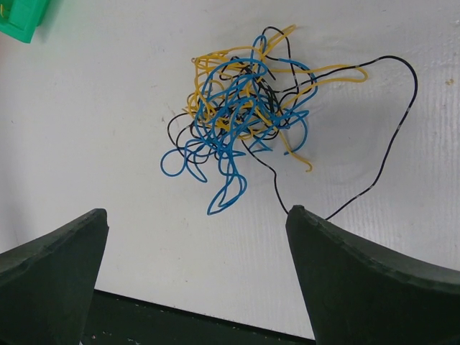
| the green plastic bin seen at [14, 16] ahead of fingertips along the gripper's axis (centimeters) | 29.2 |
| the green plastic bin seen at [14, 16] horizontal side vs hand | left |
